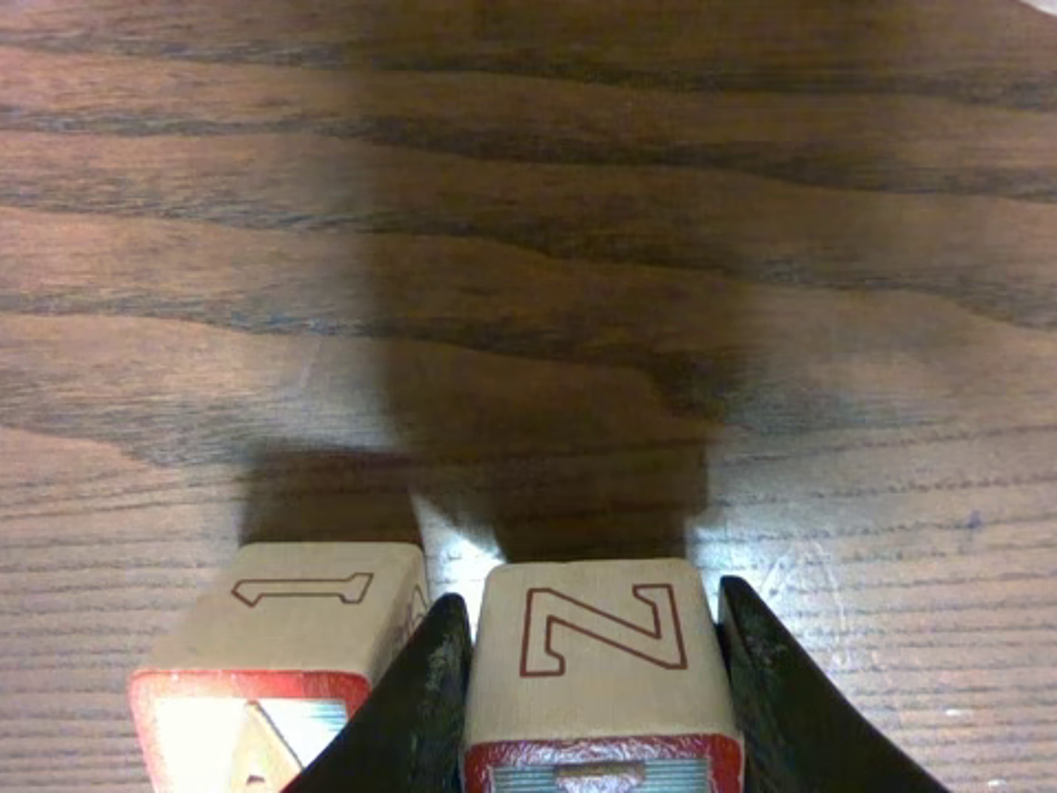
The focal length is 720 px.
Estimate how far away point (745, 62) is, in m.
0.09
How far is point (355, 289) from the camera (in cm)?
10.0
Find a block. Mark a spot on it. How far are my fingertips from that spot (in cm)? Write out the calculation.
Where the fingertips would meet: pixel (574, 655), depth: about 9.5 cm
Block: pixel (600, 714), depth: about 7.6 cm
Forward = object depth - fingertip depth = 7.6 - 9.5 = -1.9 cm
Right of the fingertips: about 0.3 cm
Down from the fingertips: about 0.0 cm
Distance = sqrt(forward^2 + right^2 + down^2) = sqrt((-1.9)^2 + 0.3^2 + 0.0^2) = 1.9 cm
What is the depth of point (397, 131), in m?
0.09
